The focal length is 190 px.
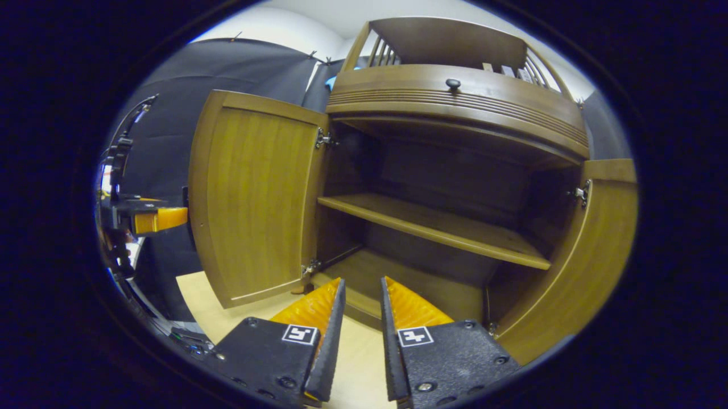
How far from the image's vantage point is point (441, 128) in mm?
304

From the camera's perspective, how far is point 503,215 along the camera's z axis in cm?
51.2

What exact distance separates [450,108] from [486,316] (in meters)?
0.68

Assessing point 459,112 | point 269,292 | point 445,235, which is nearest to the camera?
point 459,112

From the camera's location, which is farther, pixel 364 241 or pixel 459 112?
pixel 364 241

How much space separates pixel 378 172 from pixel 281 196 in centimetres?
42.8

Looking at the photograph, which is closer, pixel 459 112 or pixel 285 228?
pixel 459 112

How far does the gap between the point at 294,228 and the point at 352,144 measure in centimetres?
32.7

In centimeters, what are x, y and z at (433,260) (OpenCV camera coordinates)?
(28.6, 24.5, 70.1)

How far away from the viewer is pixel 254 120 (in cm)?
27.0

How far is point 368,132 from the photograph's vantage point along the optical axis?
0.54m

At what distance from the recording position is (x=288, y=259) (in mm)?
465

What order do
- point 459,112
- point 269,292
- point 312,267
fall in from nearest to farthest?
point 459,112 < point 269,292 < point 312,267

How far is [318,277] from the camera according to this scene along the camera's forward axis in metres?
0.54

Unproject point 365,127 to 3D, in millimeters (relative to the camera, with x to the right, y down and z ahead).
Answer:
(2, -257, 463)

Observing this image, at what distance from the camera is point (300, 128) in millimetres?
362

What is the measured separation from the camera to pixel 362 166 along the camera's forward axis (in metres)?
0.61

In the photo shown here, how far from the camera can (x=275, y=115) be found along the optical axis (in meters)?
0.30

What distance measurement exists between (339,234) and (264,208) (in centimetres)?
31.3

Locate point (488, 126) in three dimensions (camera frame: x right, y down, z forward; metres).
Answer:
(0.209, -0.160, 0.230)

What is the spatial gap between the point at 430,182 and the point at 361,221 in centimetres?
32.7

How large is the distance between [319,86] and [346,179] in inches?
42.15

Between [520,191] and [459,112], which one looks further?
[520,191]
